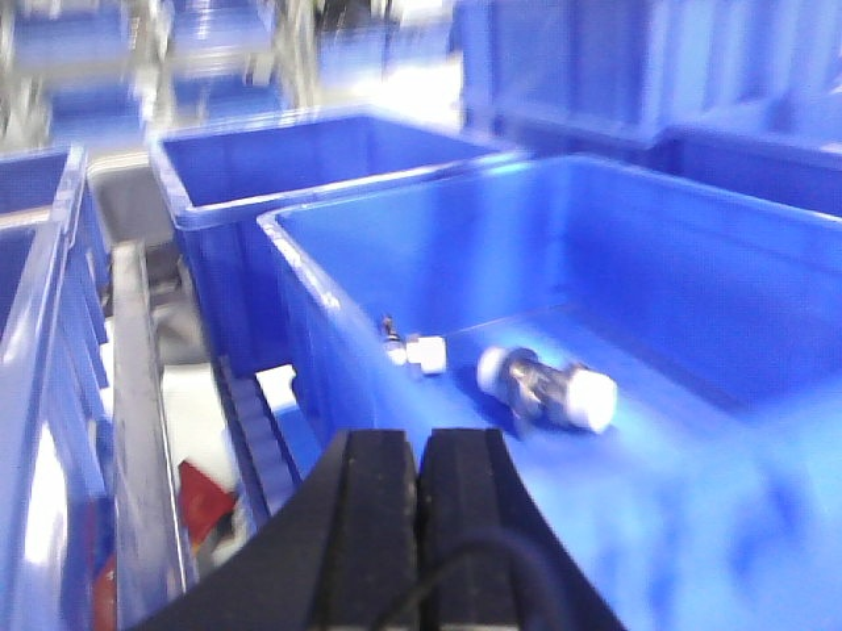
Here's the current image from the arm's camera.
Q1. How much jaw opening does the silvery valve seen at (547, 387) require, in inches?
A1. roughly 1.6 inches

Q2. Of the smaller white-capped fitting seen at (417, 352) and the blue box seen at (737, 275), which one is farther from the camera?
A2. the smaller white-capped fitting

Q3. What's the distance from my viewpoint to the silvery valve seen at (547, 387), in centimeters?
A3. roughly 47.6 centimeters

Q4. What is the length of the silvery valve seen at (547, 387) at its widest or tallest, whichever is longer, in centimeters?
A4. roughly 10.6 centimeters

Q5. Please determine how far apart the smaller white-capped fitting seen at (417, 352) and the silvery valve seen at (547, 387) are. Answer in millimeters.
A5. roughly 127 millimeters

